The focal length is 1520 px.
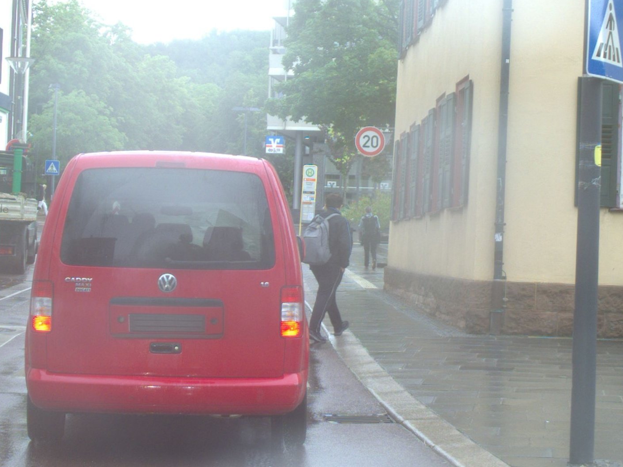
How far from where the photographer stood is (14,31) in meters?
48.8

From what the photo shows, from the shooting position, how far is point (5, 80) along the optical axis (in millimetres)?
47549

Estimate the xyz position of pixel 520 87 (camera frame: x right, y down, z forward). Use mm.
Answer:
(2461, -1718, 17982)

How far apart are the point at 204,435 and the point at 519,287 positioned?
993 cm

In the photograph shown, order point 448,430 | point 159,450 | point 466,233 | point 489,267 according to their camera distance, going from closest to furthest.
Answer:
point 159,450 → point 448,430 → point 489,267 → point 466,233

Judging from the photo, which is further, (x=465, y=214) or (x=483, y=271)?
(x=465, y=214)

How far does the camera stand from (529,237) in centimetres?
1806

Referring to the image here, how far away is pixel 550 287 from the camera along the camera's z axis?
59.1ft

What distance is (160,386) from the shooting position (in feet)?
27.7

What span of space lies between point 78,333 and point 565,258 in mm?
10466

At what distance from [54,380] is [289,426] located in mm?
1367

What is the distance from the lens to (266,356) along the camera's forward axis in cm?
861

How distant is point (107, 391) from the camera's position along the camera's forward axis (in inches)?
332

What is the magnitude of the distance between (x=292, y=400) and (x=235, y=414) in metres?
0.34

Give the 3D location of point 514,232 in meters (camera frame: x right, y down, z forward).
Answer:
(2.40, -0.01, 18.06)

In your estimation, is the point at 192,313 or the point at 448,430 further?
the point at 448,430

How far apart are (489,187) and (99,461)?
10.4 m

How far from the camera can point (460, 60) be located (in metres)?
21.7

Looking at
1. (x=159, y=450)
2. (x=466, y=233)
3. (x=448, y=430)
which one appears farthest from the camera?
(x=466, y=233)

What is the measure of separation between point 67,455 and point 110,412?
49 cm

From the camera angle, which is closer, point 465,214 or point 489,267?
point 489,267

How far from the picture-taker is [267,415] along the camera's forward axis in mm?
8539

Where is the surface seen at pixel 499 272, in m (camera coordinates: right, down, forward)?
(2.22, 0.46, 18.04)
